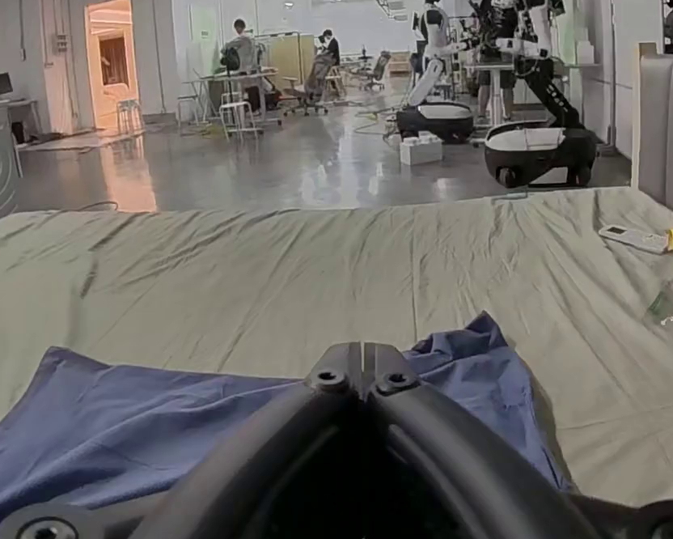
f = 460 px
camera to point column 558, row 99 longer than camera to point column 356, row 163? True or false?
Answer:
false
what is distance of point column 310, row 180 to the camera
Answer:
11.2 ft
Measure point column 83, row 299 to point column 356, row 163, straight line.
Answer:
10.5 ft
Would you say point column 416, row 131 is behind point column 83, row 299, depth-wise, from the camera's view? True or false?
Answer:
true
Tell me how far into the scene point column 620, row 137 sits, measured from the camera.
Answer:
9.6 ft
